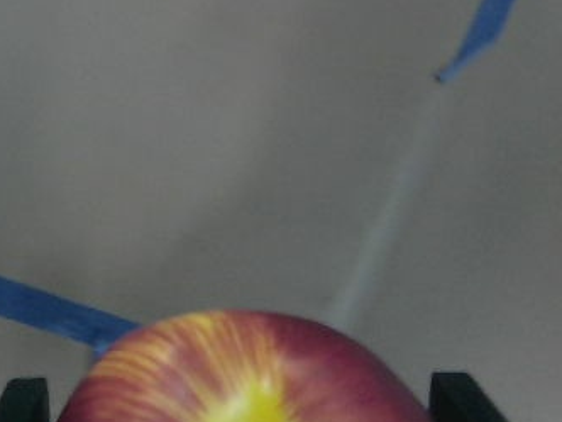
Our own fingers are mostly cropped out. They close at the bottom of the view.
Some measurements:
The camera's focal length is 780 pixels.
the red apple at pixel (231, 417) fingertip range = 29 millimetres
